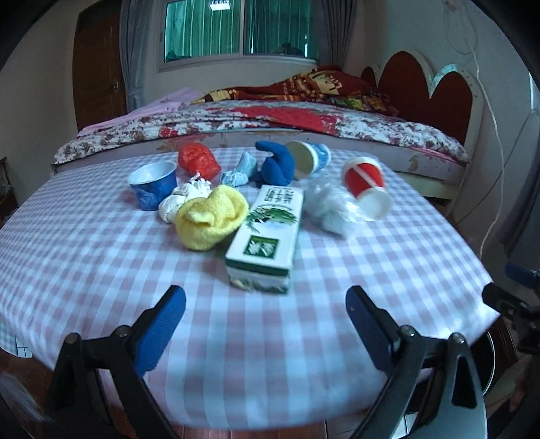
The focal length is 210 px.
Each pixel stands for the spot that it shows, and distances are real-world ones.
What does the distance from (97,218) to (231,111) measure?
480 mm

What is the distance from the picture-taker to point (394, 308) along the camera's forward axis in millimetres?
152

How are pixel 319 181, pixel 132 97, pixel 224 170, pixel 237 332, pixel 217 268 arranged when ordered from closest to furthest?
pixel 237 332
pixel 217 268
pixel 319 181
pixel 224 170
pixel 132 97

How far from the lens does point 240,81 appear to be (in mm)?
1556

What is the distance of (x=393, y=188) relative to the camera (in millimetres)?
338

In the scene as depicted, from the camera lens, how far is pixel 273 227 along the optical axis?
0.617 feet

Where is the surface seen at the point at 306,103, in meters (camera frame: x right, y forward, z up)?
(0.229, 0.941, 0.674)

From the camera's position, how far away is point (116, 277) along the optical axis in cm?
17.7

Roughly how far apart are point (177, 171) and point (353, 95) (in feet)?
4.298

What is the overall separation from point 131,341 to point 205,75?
6.977ft

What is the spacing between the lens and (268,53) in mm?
1442

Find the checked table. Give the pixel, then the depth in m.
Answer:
[101, 257], 0.197 m

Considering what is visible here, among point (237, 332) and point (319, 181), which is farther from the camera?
point (319, 181)

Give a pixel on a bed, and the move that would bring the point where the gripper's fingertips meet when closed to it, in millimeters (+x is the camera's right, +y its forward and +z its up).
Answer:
(270, 115), offset (21, 416, 375)

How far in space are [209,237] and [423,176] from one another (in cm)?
88.2

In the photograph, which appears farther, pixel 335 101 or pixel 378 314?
pixel 335 101

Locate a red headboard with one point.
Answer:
(439, 84)

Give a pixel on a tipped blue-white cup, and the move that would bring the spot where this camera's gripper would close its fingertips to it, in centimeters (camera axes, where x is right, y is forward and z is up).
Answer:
[309,159], offset (7.5, 18.7, 15.0)

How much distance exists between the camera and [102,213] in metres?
0.271

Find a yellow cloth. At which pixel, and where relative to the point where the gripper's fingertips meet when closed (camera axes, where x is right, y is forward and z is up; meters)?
[211, 216], offset (-0.045, 0.046, 0.046)

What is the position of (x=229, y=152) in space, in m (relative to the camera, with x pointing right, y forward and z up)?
(-0.083, 0.472, 0.188)

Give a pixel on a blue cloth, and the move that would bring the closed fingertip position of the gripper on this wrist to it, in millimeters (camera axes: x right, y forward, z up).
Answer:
[275, 165], offset (19, 172, 132)

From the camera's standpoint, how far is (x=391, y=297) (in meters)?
0.161
